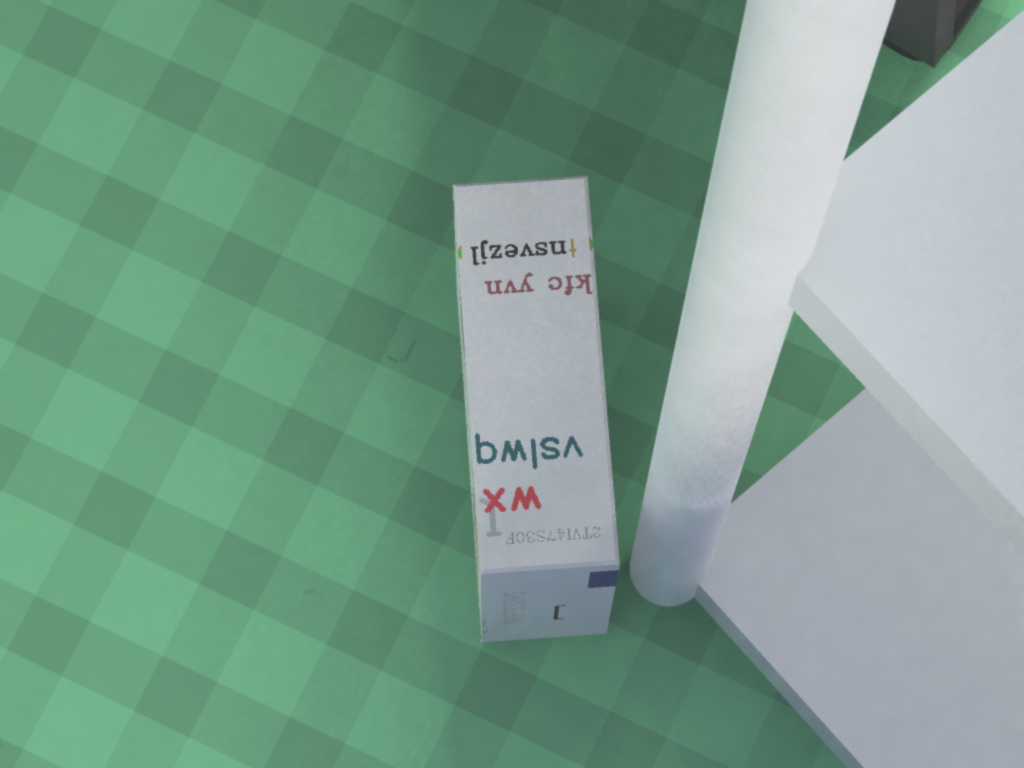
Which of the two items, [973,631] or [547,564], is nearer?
[547,564]

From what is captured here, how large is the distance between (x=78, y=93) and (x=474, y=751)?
182 millimetres

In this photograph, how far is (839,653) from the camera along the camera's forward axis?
66.7 centimetres

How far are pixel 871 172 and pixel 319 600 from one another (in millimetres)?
259

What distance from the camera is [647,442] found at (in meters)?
0.695

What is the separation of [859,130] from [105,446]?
0.628 feet

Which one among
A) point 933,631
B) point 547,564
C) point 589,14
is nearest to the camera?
point 547,564

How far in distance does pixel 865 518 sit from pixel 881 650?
30 millimetres

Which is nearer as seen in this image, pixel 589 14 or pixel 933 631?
pixel 933 631

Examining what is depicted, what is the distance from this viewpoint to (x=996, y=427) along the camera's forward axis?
1.472ft

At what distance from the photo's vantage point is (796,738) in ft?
2.221

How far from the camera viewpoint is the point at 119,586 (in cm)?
68.5

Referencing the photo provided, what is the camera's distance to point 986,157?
46.0 centimetres

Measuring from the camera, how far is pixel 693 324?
488mm

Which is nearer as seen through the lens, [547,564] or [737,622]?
[547,564]

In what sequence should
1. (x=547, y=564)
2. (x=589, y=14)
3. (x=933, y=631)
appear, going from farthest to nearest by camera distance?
(x=589, y=14) → (x=933, y=631) → (x=547, y=564)

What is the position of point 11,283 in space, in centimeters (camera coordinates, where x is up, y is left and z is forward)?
(2.3, 11.6, 70.4)

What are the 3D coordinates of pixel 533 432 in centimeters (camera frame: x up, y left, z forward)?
(-1.0, -0.4, 61.8)

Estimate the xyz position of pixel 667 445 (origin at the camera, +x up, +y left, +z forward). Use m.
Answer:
(-0.011, -0.029, 0.562)

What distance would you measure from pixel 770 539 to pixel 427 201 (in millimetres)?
115

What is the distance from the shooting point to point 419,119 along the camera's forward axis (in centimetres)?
71.6

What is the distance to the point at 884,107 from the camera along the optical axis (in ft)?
2.354

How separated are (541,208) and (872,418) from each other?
10.1 cm
